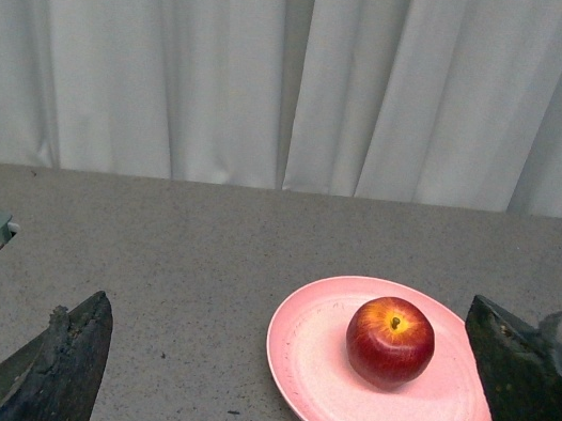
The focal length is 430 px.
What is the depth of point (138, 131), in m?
0.729
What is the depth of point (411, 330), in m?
0.386
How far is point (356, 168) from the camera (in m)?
0.729
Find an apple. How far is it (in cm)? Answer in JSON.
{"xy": [390, 336], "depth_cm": 38.3}
